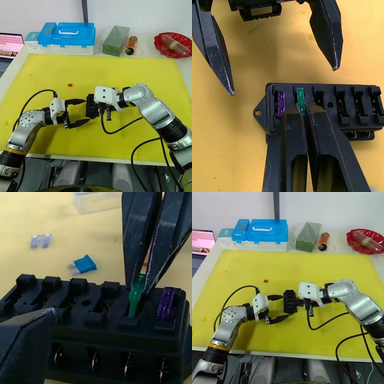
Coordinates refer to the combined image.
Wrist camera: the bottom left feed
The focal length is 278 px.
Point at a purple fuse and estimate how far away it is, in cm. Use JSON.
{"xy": [165, 304], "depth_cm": 11.8}
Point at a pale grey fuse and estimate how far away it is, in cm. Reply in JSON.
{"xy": [41, 240], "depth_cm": 25.9}
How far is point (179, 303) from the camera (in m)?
0.122
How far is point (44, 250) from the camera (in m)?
0.249
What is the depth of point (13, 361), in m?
0.066
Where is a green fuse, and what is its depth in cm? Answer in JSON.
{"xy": [136, 293], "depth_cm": 12.2}
